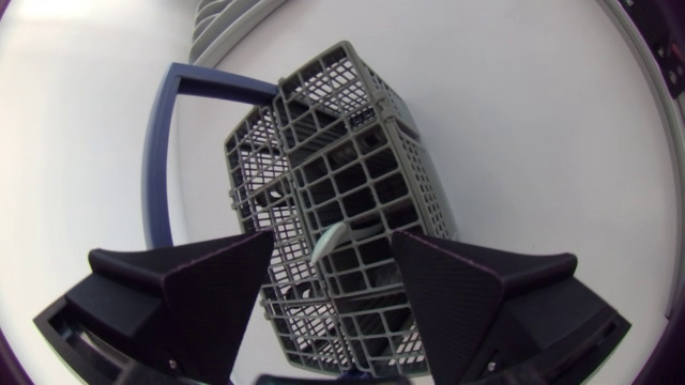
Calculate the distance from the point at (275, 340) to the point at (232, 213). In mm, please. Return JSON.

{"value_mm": 239}

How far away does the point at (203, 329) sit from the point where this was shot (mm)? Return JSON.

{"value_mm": 50}

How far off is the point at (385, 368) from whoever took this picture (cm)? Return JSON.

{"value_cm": 11.8}

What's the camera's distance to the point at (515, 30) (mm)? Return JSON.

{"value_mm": 167}

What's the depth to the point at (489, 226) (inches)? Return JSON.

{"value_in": 7.4}

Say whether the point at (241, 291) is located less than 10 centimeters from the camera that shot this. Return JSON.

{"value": true}

